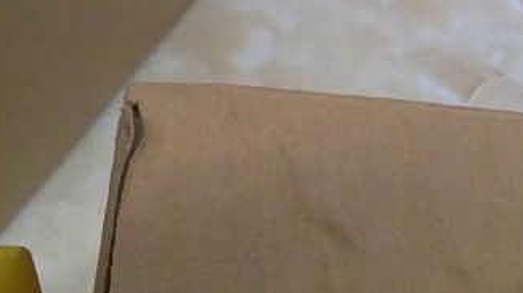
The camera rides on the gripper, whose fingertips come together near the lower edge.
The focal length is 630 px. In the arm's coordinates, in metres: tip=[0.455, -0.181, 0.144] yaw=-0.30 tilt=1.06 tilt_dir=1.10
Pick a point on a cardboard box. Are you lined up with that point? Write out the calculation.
Cardboard box: pixel (326, 263)
Where the gripper would land if it went straight down: (309, 283)
Error right in the image ≈ 0.001 m
Error up in the image ≈ 0.003 m
Image right, in the arm's axes = (cos(yaw), sin(yaw)) = (cos(-0.30), sin(-0.30)) = (0.955, -0.296)
Image up, in the arm's axes = (-sin(yaw), cos(yaw)) = (0.296, 0.955)
Move = error right × image right + error up × image up = 0.001 × (0.955, -0.296) + 0.003 × (0.296, 0.955) = (0.002, 0.003) m
New position = tip + move = (0.455, -0.181) + (0.002, 0.003) = (0.457, -0.178) m
Length of the move = √(0.002² + 0.003²) = 0.004 m
Lined up (within 0.02 m)? 0.004 < 0.02, so yes
